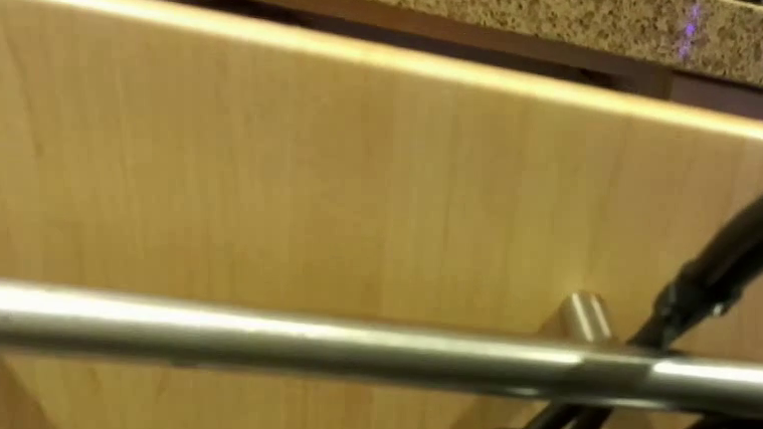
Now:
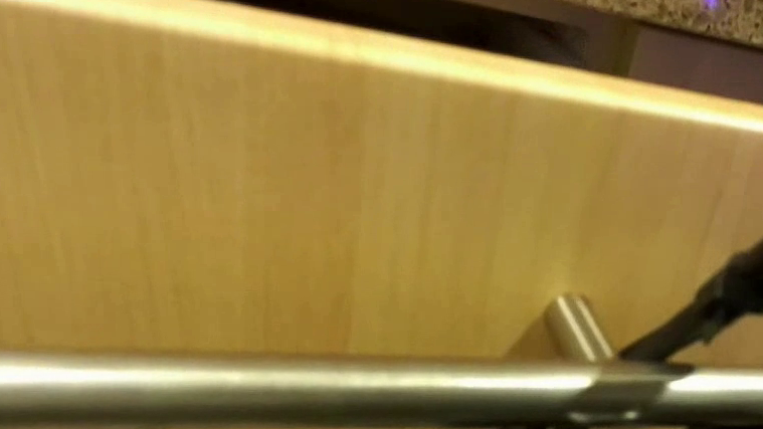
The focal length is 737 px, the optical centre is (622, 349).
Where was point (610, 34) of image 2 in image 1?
[654, 83]
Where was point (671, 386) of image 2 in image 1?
moved
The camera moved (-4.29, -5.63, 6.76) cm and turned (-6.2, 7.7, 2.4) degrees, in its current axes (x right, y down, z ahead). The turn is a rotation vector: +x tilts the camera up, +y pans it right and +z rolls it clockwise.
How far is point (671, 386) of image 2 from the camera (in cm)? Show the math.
In image 1: it moved, so can't triangulate
Depth by eye ≈ 12.6 cm
